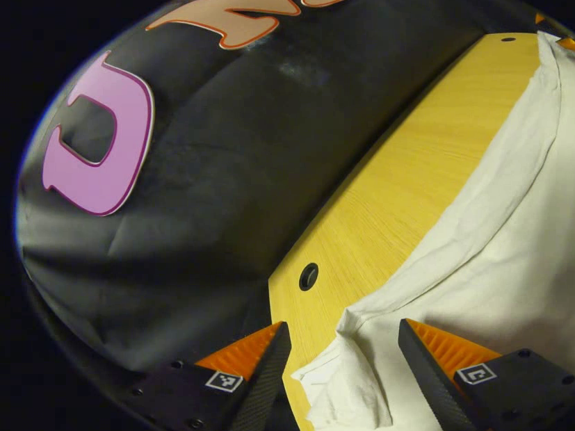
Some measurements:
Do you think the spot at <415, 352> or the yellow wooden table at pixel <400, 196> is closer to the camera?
Going with the spot at <415, 352>.

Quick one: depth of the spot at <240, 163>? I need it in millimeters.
Looks like 381 mm.

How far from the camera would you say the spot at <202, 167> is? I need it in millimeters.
About 363 mm from the camera.

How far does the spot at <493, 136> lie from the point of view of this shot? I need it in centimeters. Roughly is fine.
Roughly 16 cm from the viewpoint.

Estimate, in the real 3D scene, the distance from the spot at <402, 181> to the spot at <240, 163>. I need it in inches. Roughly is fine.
About 11 in, straight-line.

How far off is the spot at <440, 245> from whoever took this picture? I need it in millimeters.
Looks like 164 mm.

